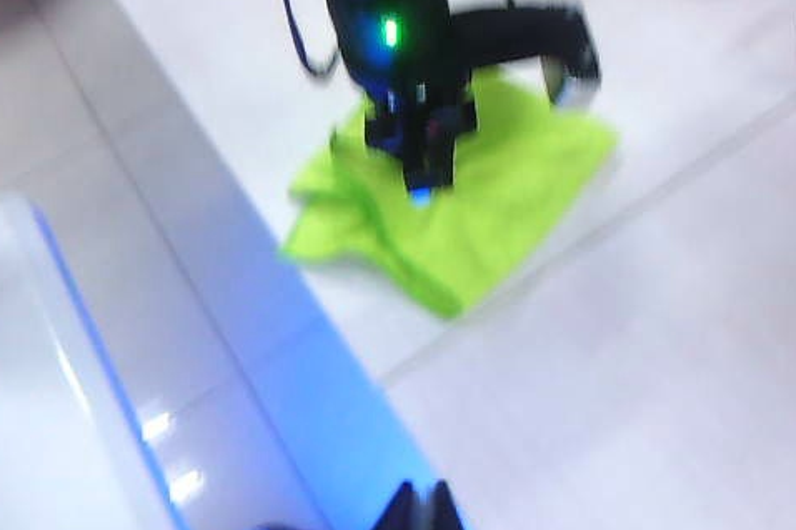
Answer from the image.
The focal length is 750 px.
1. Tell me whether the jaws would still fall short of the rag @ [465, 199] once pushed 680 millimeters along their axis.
no
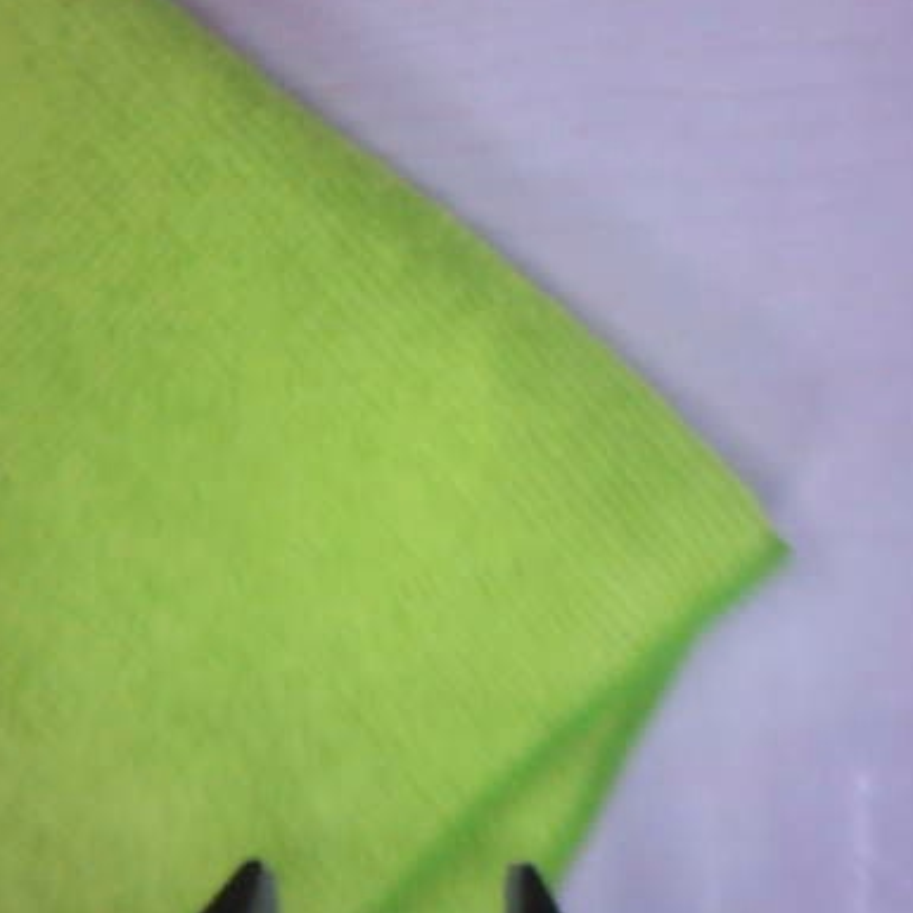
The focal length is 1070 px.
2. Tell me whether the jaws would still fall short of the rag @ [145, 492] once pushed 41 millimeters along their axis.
yes
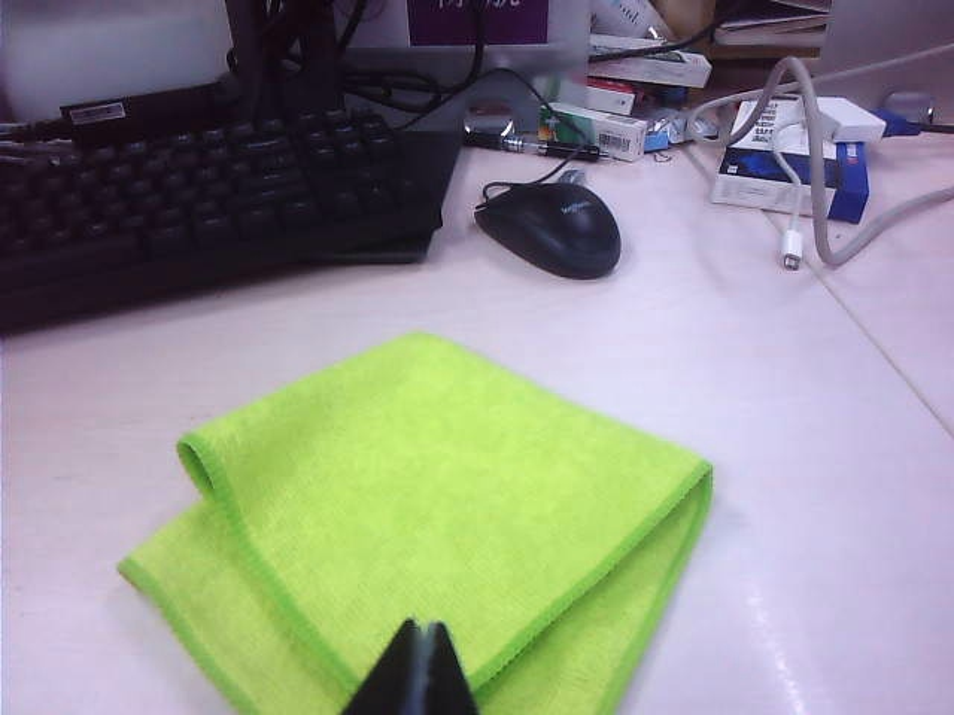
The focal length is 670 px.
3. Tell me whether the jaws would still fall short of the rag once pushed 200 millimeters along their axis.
no
